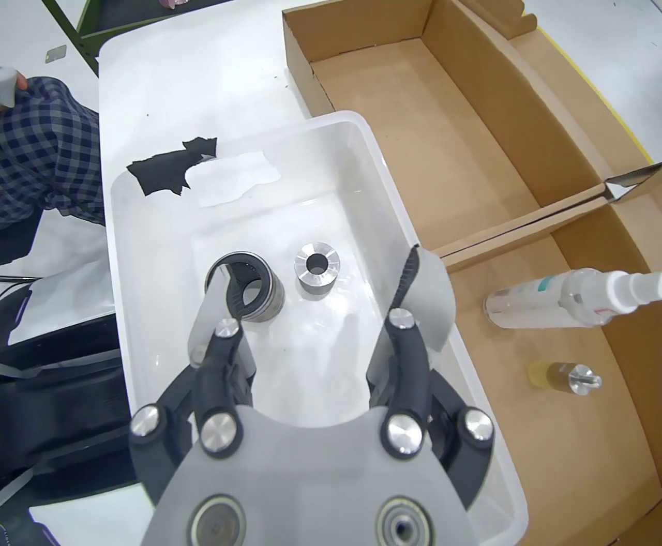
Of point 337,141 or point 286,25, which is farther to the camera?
point 286,25

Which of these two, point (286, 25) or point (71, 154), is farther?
point (71, 154)

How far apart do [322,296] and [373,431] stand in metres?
0.193

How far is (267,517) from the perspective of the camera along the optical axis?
44 millimetres

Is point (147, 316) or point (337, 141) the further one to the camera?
point (337, 141)

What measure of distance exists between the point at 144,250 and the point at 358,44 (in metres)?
0.373

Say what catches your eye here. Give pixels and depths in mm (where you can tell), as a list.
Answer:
- silver bushing [316, 278]: 202 mm
- spray bottle [558, 300]: 158 mm
- small vial [564, 377]: 185 mm
- cardboard box [542, 424]: 208 mm
- black ring [270, 297]

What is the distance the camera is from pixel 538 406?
0.213 m

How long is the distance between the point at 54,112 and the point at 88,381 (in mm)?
507

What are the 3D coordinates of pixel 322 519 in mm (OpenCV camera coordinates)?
(1, 50, 44)

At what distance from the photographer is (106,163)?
11.73 inches

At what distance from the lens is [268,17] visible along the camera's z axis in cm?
36.9

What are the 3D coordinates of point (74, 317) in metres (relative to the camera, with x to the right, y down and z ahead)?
(-0.484, 0.112, 0.464)

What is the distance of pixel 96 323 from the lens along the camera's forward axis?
469mm

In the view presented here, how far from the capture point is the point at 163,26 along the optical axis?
369 millimetres

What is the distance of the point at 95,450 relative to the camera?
1.489ft

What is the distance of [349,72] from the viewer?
0.325 m

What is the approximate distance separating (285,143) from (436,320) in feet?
0.565
